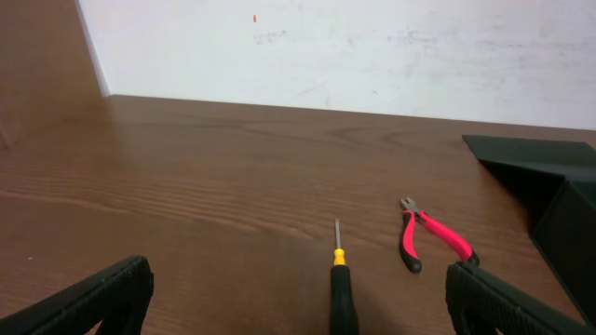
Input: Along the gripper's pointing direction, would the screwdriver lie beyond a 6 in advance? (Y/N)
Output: N.
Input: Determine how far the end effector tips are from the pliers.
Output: 11.5 in.
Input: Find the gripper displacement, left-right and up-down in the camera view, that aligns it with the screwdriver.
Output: Right 1.4 in, down 5.7 in.
